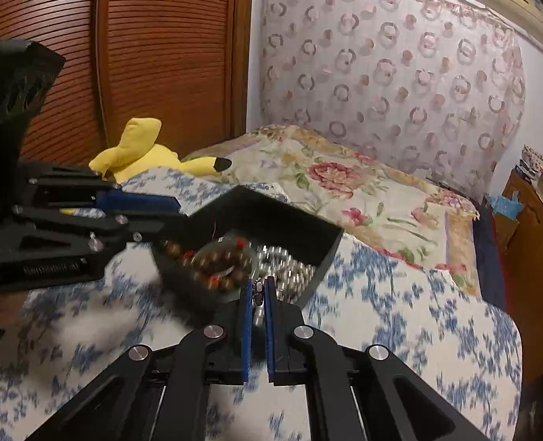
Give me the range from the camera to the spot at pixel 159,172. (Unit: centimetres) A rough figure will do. 41 centimetres
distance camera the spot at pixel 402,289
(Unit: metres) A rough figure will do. 0.24 metres
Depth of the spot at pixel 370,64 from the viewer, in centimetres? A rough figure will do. 148 centimetres
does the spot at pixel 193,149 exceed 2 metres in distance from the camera No
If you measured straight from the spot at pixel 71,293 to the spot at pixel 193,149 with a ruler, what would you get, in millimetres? 1064 millimetres
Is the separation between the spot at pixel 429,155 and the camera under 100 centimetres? No
